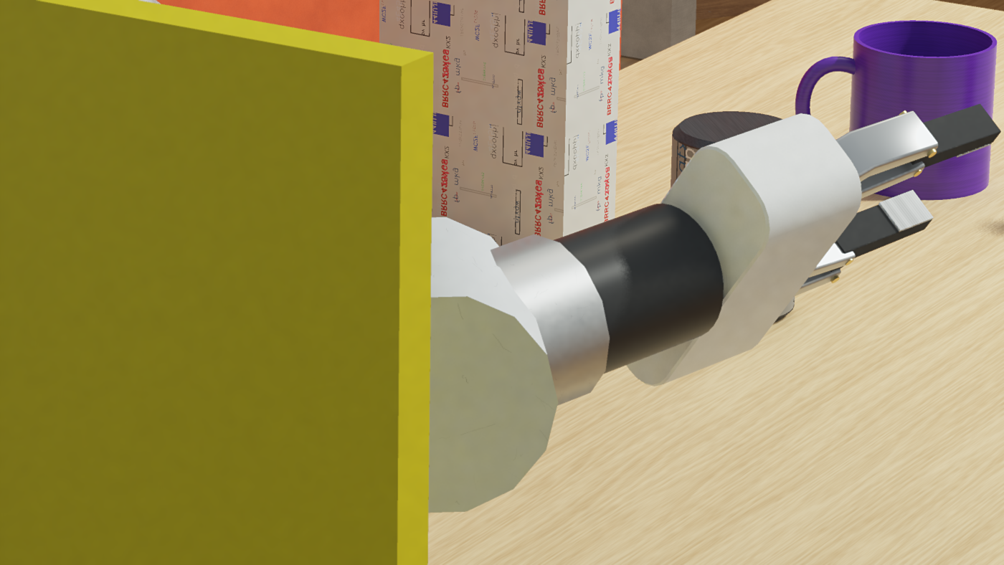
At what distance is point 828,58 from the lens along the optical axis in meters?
2.488

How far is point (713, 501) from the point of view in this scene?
1992 mm

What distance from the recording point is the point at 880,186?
1.808m

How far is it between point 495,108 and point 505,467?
714 millimetres

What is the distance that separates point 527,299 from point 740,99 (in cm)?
102.8

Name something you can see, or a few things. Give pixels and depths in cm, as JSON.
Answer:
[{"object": "mug", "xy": [920, 84], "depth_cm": 245.4}]

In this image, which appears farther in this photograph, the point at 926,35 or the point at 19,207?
the point at 926,35

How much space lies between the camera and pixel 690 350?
179.0 centimetres

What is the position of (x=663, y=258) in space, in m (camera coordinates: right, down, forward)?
(0.072, -0.011, 1.734)

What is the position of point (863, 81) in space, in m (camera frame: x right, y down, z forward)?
(0.229, -0.127, 2.479)

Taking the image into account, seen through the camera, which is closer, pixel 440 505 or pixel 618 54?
pixel 440 505

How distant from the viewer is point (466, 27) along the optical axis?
233.8 cm

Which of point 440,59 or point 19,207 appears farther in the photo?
point 440,59

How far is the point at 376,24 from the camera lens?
2792 millimetres

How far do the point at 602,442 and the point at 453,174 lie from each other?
0.348 metres

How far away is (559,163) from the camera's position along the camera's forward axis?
2.324m

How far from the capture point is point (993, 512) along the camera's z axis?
78.13 inches

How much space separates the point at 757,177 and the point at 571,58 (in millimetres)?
586
